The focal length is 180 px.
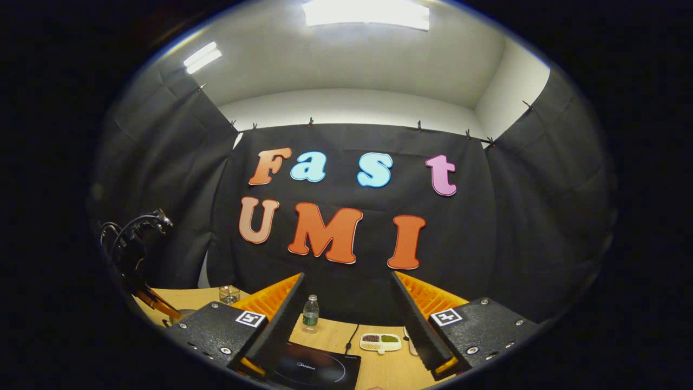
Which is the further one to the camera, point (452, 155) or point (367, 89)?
point (367, 89)

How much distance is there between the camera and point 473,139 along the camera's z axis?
2.683 ft

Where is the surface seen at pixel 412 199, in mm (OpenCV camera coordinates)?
(318, -70, 779)

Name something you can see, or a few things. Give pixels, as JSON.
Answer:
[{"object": "cooktop", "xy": [316, 371]}]

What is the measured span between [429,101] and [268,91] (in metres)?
2.347

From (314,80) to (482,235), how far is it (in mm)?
2759

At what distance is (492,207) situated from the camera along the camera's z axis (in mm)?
679

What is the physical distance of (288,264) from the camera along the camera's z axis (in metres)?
0.825

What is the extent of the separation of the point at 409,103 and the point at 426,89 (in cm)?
39.0

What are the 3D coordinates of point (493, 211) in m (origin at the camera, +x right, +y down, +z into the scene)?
(0.768, -0.005, 0.674)

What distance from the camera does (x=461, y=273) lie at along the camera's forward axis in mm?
642

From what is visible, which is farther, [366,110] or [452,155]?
[366,110]

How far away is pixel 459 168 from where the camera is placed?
78.5 cm

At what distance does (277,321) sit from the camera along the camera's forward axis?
0.070 metres

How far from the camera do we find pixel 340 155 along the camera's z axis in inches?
36.18

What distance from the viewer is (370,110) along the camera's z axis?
5.950ft

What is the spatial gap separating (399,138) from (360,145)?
229 mm
